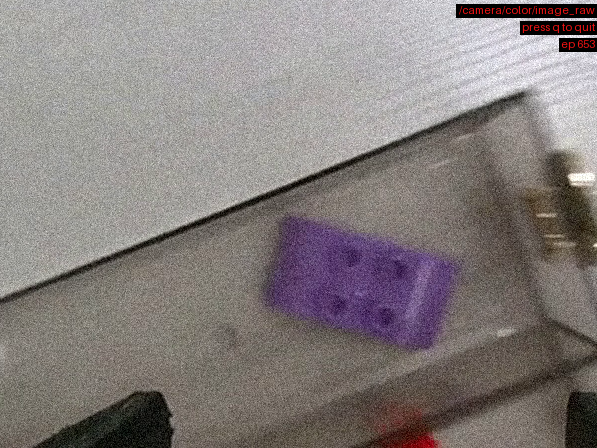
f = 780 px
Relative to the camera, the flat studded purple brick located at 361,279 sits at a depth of 25.2 cm.
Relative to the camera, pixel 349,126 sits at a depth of 27.3 cm.
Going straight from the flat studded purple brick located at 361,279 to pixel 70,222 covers 10.1 cm.
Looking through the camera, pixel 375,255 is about 25.2 cm away.
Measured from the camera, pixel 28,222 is 27.7 cm away.
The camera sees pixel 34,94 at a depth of 27.6 cm.
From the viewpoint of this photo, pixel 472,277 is 27.2 cm away.
